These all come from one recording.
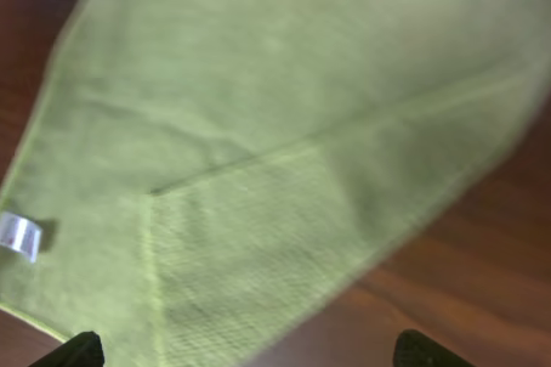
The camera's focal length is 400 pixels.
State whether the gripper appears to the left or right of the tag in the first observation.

Right.

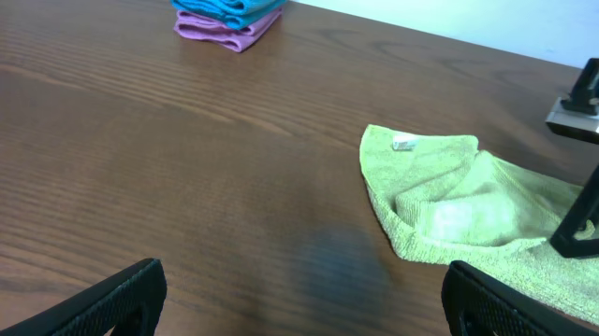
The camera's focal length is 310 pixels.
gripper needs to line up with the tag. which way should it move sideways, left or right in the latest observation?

Right.

